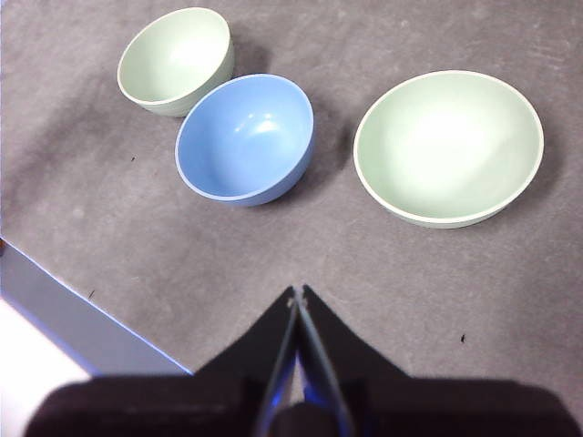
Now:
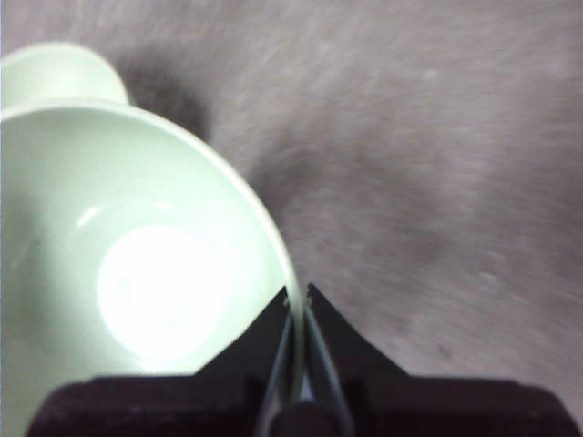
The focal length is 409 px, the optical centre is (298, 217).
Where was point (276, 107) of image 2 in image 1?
[311, 46]
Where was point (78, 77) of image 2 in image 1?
[198, 29]
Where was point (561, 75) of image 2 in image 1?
[479, 17]
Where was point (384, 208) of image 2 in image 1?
[371, 91]
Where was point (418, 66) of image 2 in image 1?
[396, 19]
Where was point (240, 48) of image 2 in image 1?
[291, 19]
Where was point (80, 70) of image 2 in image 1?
[200, 24]
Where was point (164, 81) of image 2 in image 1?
[245, 38]
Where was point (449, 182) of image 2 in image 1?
[410, 75]
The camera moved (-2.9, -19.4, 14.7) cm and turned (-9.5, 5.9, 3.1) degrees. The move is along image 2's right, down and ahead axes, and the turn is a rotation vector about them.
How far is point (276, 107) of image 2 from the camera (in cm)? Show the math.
Same point in image 1: (311, 46)
Lens distortion: small
Without the rotation = (311, 46) rotated by (9.5, -5.9, -3.1) degrees = (256, -41)
Disparity in y = -41 - 107 = -148 px
Pixels from centre = -41 - 217 = -258 px
Depth = (focal length * move down - pixels from centre * move ahead) / disparity = (409 * (-19.4) - (-258) * 14.7) / (-148) = (-7934.6 - (-3792.6)) / (-148) = -4142 / (-148) = 28.0 cm
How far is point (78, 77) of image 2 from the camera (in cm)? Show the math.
Same point in image 1: (198, 29)
Lens distortion: small
Without the rotation = (198, 29) rotated by (9.5, -5.9, -3.1) degrees = (126, -62)
Disparity in y = -62 - 77 = -139 px
Pixels from centre = -62 - 217 = -279 px
Depth = (focal length * move down - pixels from centre * move ahead) / disparity = (409 * (-19.4) - (-279) * 14.7) / (-139) = (-7934.6 - (-4101.3)) / (-139) = -3833.3 / (-139) = 27.6 cm
